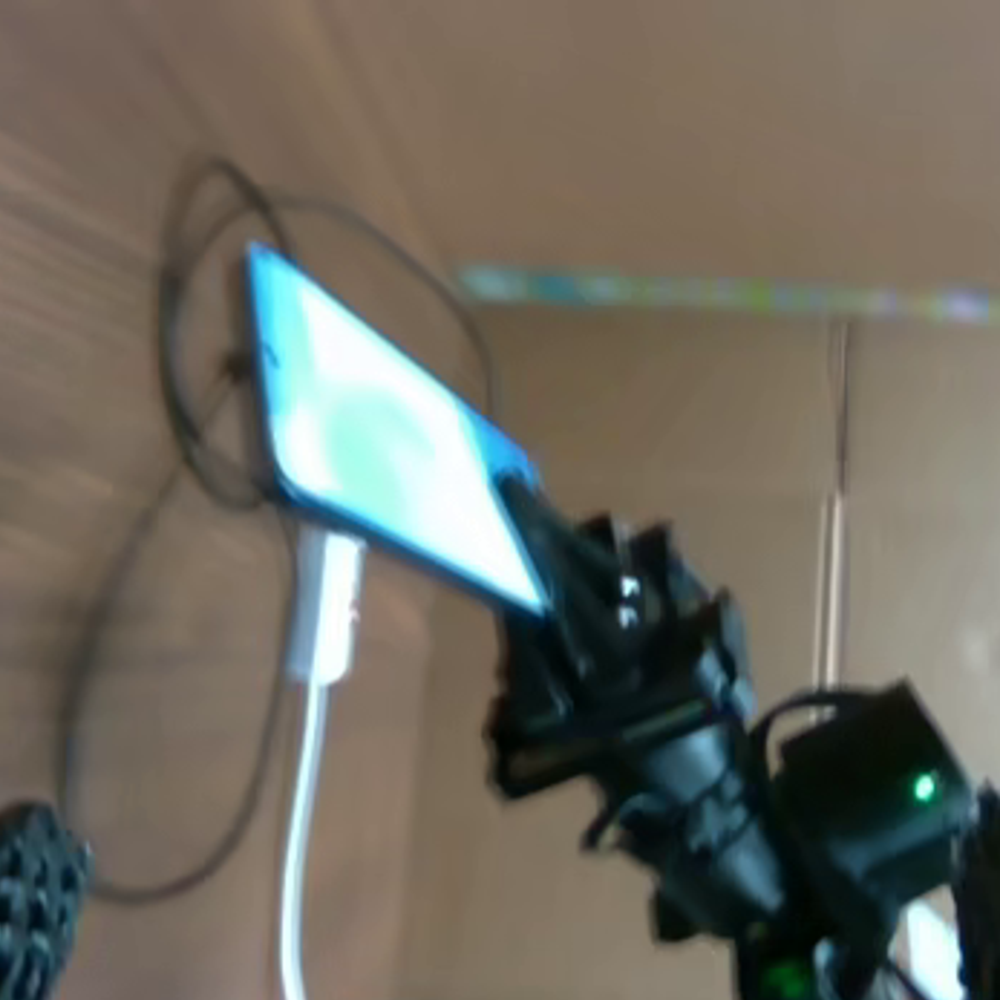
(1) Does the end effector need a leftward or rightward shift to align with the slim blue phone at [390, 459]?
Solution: left
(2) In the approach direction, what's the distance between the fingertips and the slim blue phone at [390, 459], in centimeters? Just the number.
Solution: 15.8
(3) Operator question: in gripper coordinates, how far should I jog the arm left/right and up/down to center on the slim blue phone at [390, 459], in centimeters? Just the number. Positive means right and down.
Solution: (-3.7, 2.2)
